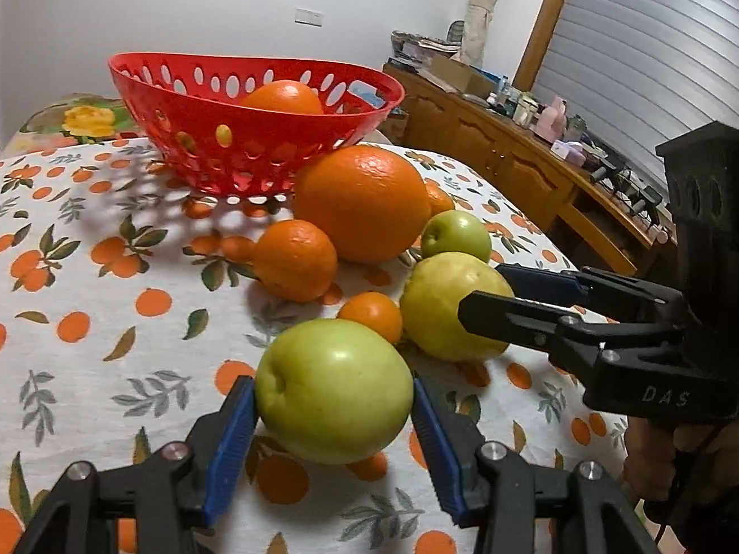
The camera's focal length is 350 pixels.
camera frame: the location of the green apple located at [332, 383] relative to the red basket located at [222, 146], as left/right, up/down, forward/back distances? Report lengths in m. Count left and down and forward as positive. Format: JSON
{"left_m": -0.068, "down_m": 0.113, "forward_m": -0.094}

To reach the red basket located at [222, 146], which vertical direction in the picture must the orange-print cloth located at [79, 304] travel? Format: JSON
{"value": "up"}

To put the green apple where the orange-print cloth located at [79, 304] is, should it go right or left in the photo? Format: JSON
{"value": "left"}

